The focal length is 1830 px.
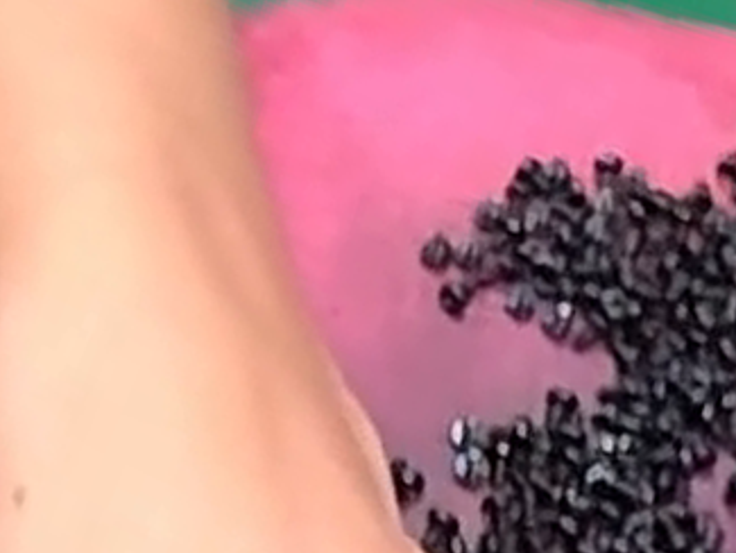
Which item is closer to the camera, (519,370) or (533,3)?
(519,370)

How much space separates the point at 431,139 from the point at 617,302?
4.3 centimetres

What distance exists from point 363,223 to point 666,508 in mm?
67

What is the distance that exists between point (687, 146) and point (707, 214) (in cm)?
1.5

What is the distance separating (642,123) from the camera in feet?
1.036

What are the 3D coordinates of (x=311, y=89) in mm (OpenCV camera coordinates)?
(-10, -32, 316)

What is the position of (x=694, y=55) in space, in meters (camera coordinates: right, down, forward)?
(0.057, -0.039, 0.325)

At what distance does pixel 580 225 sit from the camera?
30.1 cm

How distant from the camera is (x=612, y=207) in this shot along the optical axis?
30.4cm

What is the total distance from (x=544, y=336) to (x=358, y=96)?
0.055 m

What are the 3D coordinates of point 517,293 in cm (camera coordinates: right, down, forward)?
(2.4, 0.3, 29.6)

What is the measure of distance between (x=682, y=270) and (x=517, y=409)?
36mm

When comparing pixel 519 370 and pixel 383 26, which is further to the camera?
pixel 383 26

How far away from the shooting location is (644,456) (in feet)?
0.920

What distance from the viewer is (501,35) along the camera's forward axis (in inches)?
12.90

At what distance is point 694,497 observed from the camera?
28.1 cm

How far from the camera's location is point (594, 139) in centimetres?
31.3

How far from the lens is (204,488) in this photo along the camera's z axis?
183 mm

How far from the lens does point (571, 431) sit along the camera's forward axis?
285 mm
